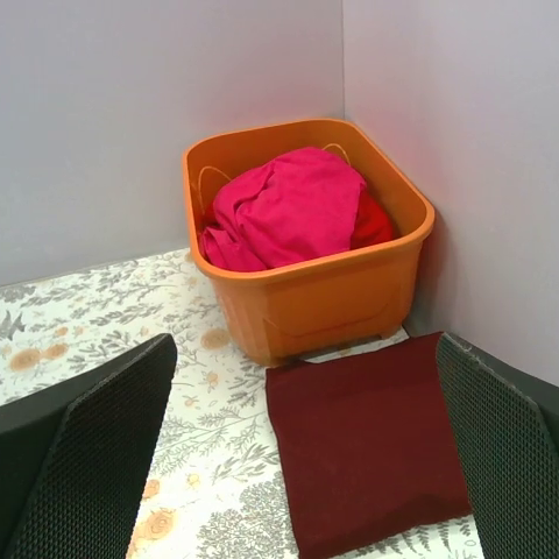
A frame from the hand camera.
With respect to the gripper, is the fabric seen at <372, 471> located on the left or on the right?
right
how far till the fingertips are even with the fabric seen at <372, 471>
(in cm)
6.3
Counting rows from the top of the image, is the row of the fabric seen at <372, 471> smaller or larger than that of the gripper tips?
larger
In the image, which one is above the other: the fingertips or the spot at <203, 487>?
the fingertips
